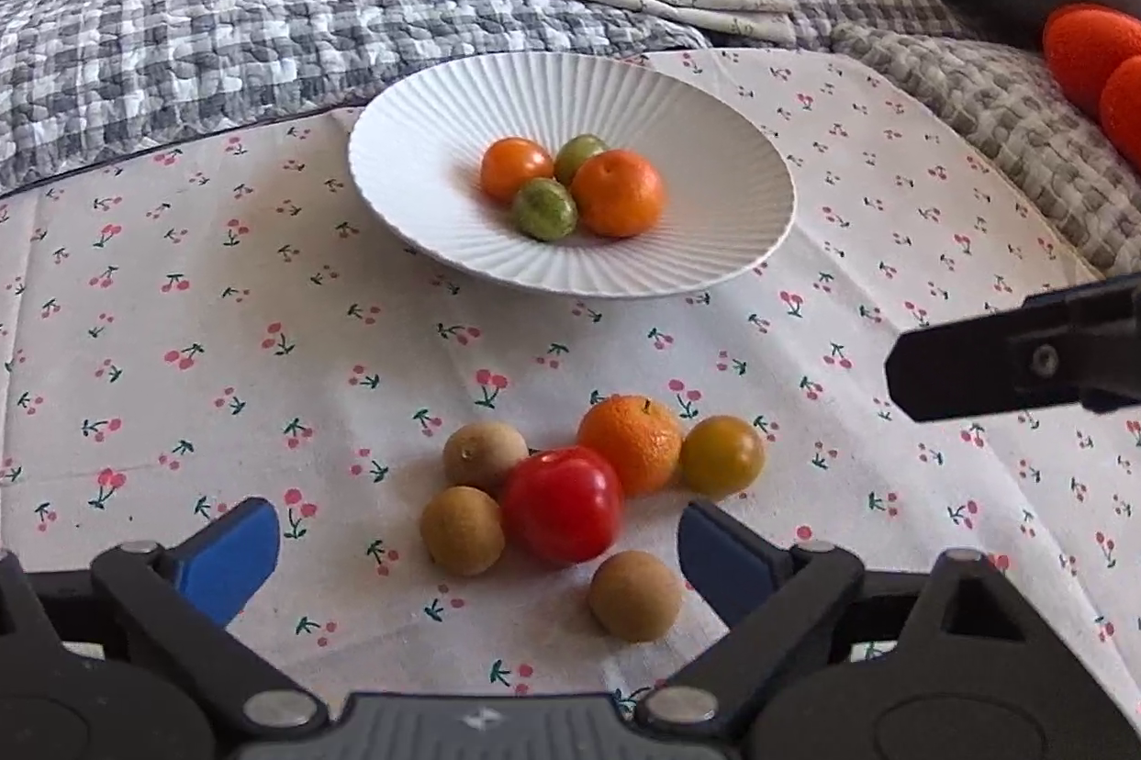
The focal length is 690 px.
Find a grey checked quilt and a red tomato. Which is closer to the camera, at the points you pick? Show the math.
Grey checked quilt: at (124, 34), depth ≈ 37.2 cm
Red tomato: at (564, 504), depth ≈ 20.2 cm
Comparison: 20.2 < 37.2
Answer: red tomato
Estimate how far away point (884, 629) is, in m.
0.082
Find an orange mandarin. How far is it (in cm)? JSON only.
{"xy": [633, 440], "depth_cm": 21.9}
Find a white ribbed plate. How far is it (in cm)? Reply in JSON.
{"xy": [711, 244], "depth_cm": 28.9}
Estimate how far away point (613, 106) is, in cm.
37.6
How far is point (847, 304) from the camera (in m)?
0.309
